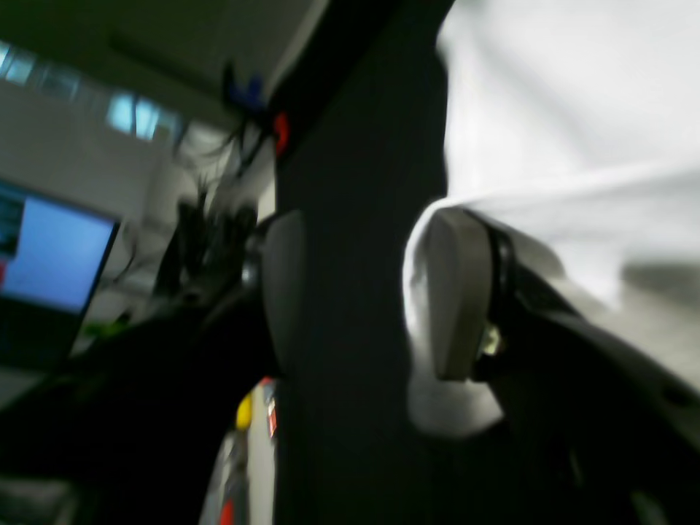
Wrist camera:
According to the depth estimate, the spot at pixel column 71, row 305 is 0.94 m from the camera.
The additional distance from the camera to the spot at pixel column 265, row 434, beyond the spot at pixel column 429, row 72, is 0.10 m.
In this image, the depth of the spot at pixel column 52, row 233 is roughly 0.80 m.
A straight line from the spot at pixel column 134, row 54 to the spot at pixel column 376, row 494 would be 0.67 m long.
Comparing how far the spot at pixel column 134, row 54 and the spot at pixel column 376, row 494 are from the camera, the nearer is the spot at pixel column 376, row 494.
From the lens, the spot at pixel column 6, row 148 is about 1.64 m away.
